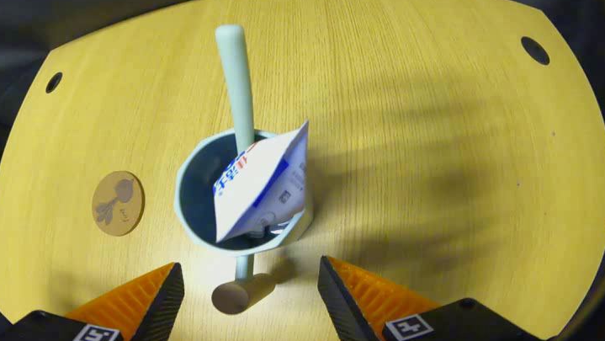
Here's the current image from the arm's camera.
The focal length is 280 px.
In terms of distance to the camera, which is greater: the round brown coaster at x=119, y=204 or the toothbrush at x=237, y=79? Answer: the round brown coaster
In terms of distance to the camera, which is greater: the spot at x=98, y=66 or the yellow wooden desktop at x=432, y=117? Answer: the spot at x=98, y=66
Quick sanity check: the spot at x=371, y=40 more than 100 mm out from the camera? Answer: yes
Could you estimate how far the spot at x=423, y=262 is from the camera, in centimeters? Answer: around 21.0 cm
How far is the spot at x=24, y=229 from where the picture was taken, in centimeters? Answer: around 24.6 cm
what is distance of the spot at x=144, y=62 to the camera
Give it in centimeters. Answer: around 30.8 cm
